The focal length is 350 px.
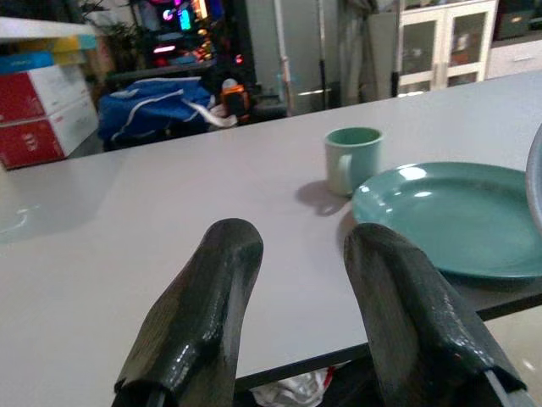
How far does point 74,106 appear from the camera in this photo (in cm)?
98.0

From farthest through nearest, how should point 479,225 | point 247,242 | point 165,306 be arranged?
point 479,225 > point 247,242 > point 165,306

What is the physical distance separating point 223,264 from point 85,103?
1192 millimetres

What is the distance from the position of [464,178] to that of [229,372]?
1.452 ft

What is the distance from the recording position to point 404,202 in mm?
413

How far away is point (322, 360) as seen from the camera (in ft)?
0.848

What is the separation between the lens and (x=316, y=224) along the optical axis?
416mm

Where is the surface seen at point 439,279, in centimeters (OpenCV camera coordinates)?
(3.3, 1.5, 6.9)

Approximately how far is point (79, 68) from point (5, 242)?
0.782m

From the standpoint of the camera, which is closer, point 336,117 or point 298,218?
point 298,218

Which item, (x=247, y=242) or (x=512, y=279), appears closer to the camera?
(x=247, y=242)

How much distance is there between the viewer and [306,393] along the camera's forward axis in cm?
75.3

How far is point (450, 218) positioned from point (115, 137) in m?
0.867

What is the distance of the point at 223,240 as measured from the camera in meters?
0.085

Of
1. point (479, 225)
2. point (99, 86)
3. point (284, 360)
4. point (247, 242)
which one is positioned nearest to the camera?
point (247, 242)

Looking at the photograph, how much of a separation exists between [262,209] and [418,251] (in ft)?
1.290

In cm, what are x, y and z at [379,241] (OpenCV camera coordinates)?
(2.6, 1.0, 8.4)

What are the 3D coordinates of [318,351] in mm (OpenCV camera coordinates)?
(34, 114, 261)

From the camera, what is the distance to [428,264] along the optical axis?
0.072 m

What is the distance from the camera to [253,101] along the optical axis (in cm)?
99.2

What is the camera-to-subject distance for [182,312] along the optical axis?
6.3 centimetres

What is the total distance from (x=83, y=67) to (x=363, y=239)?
1.277 meters

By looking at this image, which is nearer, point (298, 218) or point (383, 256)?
point (383, 256)
